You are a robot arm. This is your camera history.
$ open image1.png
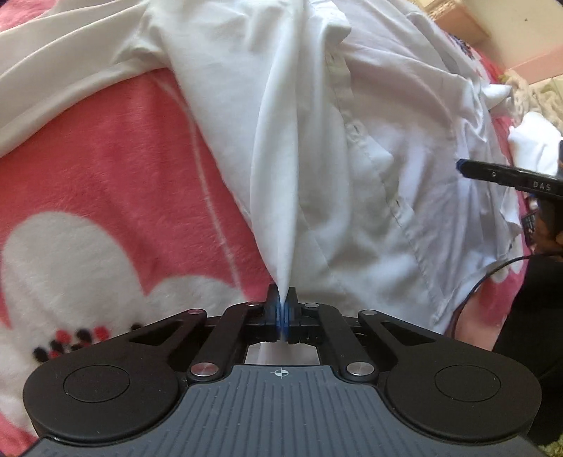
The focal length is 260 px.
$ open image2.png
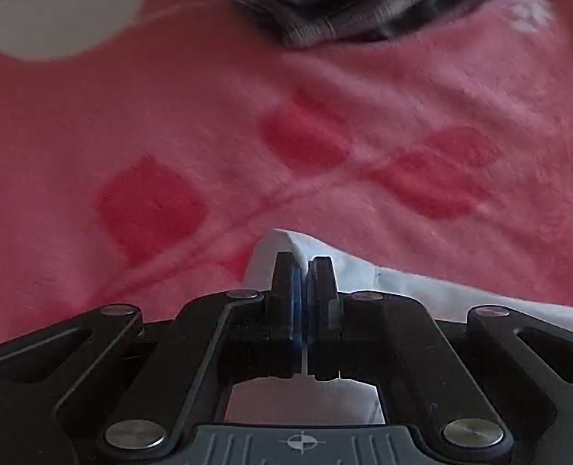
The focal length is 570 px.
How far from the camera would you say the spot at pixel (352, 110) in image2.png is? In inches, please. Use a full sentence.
By my estimate, the spot at pixel (352, 110) in image2.png is 11.8 inches from the camera.

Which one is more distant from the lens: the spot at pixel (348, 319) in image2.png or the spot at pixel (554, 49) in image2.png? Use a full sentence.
Looking at the spot at pixel (348, 319) in image2.png and the spot at pixel (554, 49) in image2.png, the one further back is the spot at pixel (554, 49) in image2.png.

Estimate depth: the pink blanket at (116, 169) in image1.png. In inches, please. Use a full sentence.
The distance between the lens and the pink blanket at (116, 169) in image1.png is 5.3 inches.

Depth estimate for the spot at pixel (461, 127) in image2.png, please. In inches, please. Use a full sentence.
The camera depth at the spot at pixel (461, 127) in image2.png is 12.0 inches.

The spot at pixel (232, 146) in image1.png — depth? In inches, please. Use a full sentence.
The z-distance from the camera to the spot at pixel (232, 146) in image1.png is 5.2 inches.

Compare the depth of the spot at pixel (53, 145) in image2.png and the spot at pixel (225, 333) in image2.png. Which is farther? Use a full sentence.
Looking at the spot at pixel (53, 145) in image2.png and the spot at pixel (225, 333) in image2.png, the one further back is the spot at pixel (53, 145) in image2.png.

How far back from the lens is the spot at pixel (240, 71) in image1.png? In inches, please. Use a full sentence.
The spot at pixel (240, 71) in image1.png appears at a camera distance of 5.1 inches.

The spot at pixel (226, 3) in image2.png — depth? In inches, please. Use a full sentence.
The spot at pixel (226, 3) in image2.png appears at a camera distance of 12.5 inches.

